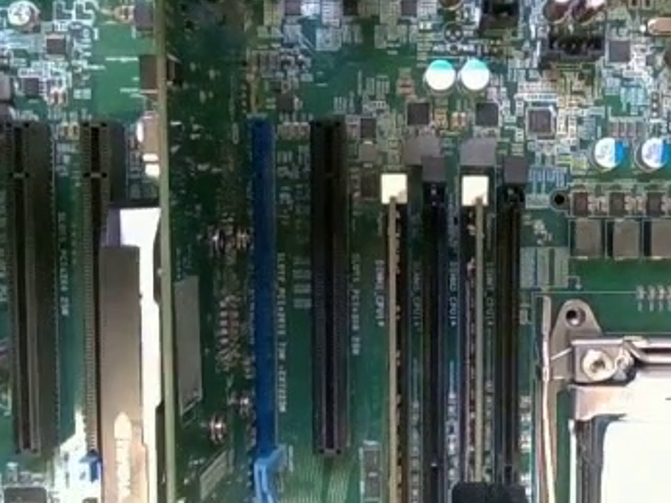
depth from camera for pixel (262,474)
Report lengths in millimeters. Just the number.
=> 205
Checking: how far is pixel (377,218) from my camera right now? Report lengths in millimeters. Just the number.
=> 211
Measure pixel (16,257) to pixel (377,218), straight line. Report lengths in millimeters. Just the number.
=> 98
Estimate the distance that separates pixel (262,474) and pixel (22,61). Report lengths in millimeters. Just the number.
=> 130
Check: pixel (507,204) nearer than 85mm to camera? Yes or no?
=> No.
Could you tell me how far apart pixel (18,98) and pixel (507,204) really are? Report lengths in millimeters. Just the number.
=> 137
